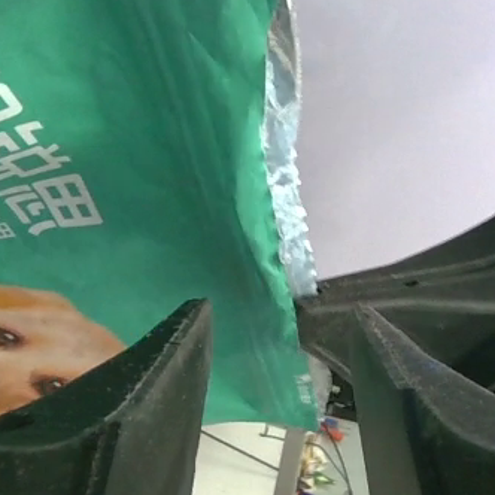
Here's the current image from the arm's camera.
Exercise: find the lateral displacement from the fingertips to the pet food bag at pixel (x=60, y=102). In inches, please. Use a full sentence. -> Taken left-right from the claw, the pet food bag is located 1.9 inches left.
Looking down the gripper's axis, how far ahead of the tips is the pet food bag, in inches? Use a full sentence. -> The gripper's remaining advance to be level with the pet food bag is 1.0 inches.
